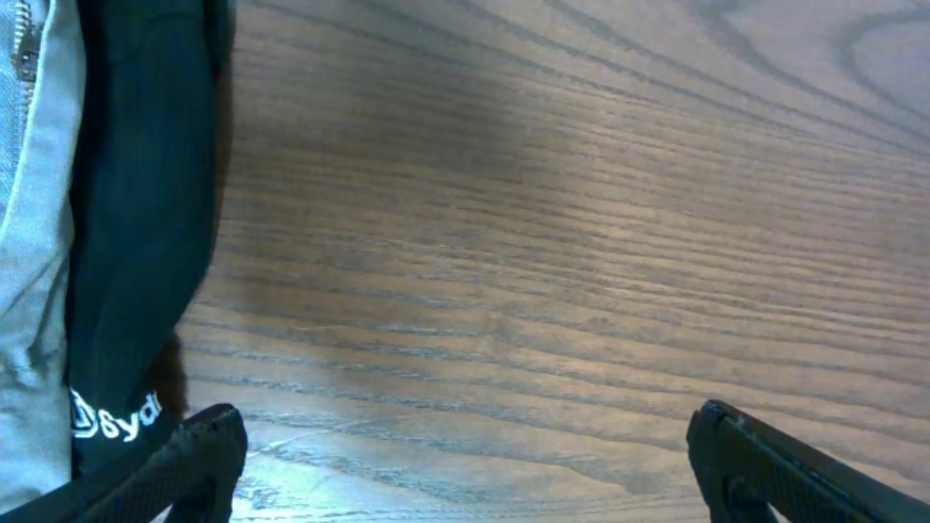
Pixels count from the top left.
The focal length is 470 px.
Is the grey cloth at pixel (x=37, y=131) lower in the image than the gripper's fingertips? No
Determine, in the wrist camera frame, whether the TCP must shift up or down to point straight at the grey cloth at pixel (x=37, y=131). Up
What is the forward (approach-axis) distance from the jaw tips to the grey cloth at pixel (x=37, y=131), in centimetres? 6.9 cm
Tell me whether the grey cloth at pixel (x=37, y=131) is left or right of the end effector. Left
